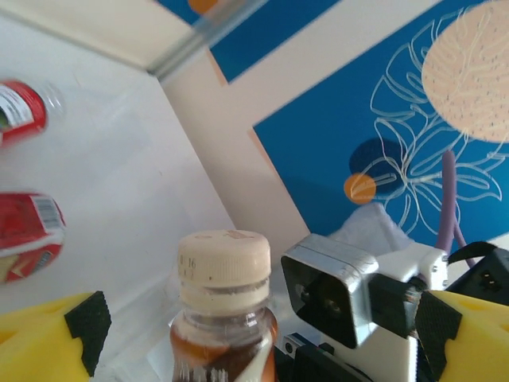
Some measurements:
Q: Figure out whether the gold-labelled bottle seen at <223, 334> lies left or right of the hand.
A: left
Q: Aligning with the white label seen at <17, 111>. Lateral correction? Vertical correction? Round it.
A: left 22 cm and up 2 cm
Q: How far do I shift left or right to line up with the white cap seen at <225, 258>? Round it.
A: left 1 cm
